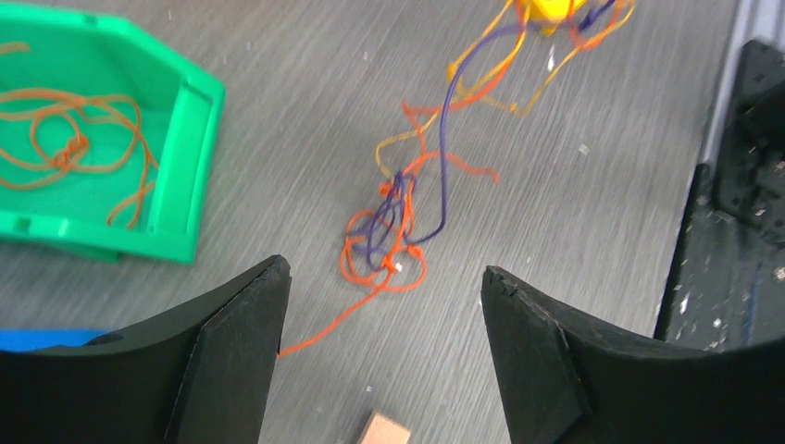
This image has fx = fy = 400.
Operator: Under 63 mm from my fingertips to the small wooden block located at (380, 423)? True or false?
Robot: False
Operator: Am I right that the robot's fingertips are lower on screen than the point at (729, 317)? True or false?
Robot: False
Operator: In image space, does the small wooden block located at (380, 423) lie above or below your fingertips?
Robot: Below
